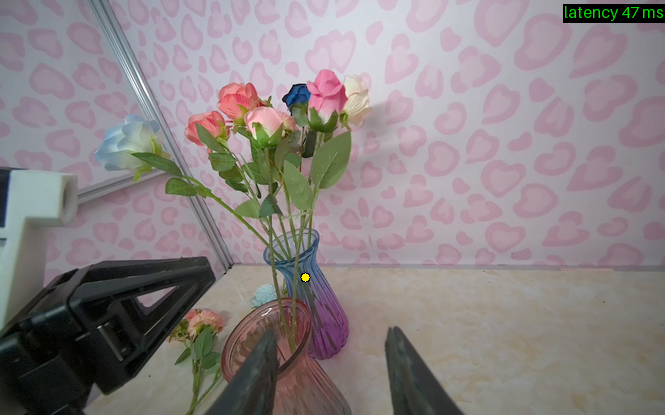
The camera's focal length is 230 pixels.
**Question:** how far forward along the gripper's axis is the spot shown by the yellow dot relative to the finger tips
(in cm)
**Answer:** 24.4 cm.

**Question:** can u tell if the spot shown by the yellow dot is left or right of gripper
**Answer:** Left.

